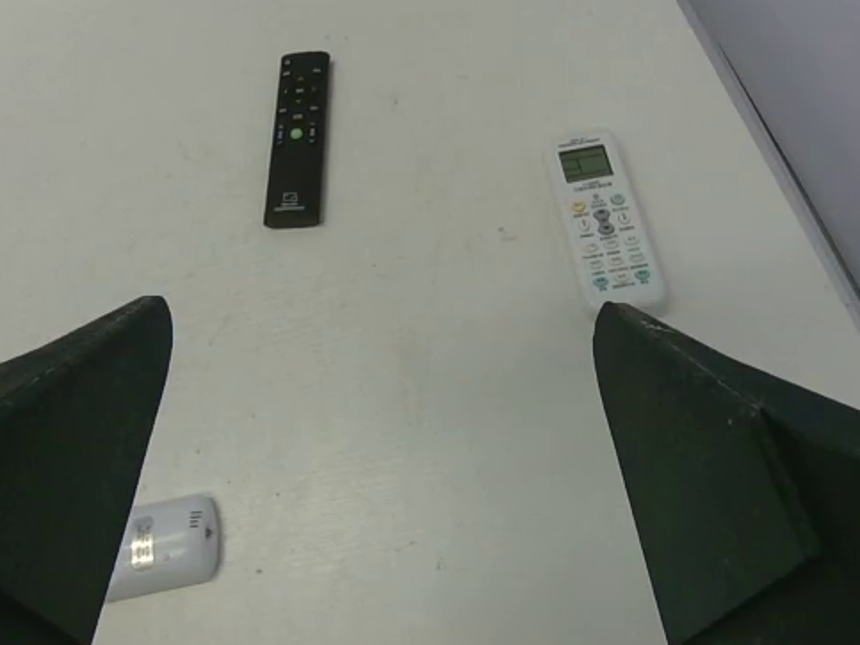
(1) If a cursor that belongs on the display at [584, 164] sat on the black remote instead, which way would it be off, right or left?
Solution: left
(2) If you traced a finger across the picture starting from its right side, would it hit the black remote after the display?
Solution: yes
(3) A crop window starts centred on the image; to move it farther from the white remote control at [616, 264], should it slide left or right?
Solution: left
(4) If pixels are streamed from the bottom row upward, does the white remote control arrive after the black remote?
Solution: no
